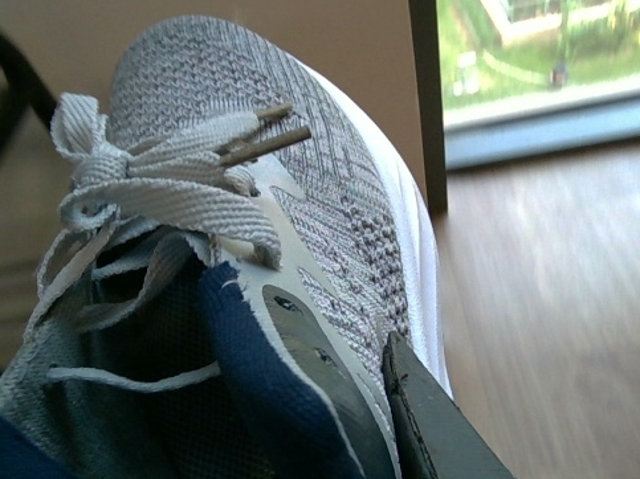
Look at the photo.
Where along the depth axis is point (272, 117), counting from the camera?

13.4 centimeters

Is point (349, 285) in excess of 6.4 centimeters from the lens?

Yep

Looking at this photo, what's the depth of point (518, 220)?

76.3 centimeters

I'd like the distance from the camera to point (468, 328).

68.1 centimeters

